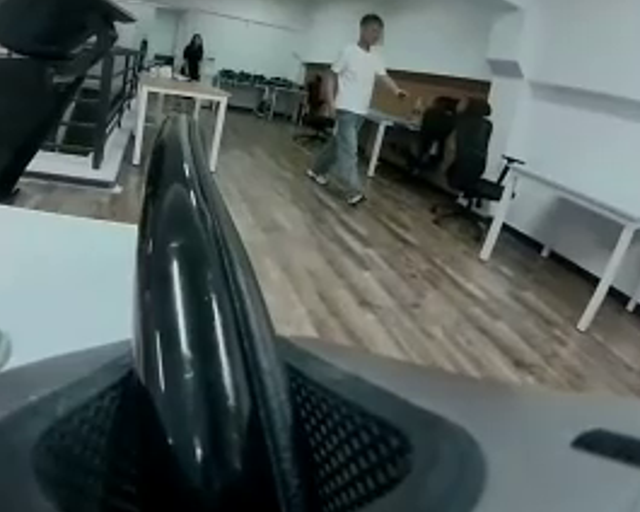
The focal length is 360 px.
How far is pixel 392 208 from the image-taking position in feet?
11.798

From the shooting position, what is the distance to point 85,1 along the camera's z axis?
1.256ft

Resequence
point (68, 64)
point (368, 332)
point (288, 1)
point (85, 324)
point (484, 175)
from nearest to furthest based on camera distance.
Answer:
point (85, 324), point (68, 64), point (368, 332), point (484, 175), point (288, 1)

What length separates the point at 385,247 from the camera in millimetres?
2696

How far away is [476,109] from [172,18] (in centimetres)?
405.9

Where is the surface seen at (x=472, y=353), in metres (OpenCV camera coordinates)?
(0.731, 0.478, 1.811)

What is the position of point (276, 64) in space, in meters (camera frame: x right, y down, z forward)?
(-0.535, -2.784, 4.806)

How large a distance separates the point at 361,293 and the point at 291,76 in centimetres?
415.0

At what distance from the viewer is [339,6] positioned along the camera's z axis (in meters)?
4.713

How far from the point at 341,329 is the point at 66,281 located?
1.475 meters

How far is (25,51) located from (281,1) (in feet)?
16.929

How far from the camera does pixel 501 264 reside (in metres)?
2.944

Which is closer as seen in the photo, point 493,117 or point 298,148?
point 493,117

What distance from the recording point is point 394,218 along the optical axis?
3341 millimetres

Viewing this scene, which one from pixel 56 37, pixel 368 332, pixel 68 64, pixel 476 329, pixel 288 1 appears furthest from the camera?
pixel 288 1

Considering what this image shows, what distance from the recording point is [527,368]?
1.799m

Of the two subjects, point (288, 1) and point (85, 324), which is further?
point (288, 1)

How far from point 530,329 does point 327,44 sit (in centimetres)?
463.0

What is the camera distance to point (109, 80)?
1977 mm

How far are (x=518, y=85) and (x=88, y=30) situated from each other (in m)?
3.948

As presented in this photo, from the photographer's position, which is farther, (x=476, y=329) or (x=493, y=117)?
(x=493, y=117)

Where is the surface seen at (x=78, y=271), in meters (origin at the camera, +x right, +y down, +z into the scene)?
(-0.238, 0.027, 0.317)

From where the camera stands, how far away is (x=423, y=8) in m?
4.249
